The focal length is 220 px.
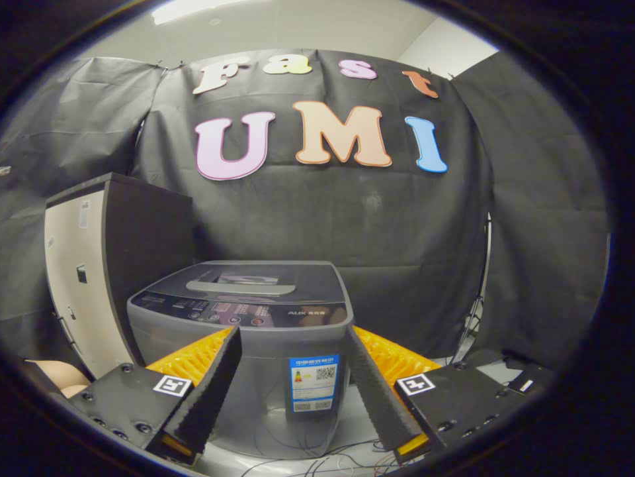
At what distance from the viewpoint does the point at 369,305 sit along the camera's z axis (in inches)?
28.35

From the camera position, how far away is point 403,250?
2.374 feet

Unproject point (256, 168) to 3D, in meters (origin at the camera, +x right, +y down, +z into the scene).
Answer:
(-0.194, -0.265, 0.659)

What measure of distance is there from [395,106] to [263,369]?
1038 millimetres

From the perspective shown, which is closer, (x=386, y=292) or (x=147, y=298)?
(x=147, y=298)

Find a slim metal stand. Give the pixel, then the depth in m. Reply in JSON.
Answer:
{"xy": [473, 314], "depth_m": 0.813}

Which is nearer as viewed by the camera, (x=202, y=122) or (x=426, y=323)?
(x=202, y=122)

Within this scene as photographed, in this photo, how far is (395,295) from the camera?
73.0cm

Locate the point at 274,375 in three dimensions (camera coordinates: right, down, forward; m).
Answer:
(-0.048, 0.191, 0.210)

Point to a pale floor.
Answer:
(358, 414)

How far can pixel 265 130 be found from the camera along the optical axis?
65.1 cm

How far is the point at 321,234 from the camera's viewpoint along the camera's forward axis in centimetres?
69.2

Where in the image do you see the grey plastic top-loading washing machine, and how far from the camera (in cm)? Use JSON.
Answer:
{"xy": [247, 329], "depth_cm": 21.1}

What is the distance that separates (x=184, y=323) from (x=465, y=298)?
103.1cm

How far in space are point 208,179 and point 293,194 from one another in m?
0.302

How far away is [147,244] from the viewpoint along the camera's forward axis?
1.075 ft

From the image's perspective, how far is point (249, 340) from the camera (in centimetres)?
20.7

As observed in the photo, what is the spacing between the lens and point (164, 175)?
2.024 ft

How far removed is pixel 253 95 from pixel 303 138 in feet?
1.082

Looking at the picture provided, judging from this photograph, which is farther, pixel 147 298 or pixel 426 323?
pixel 426 323
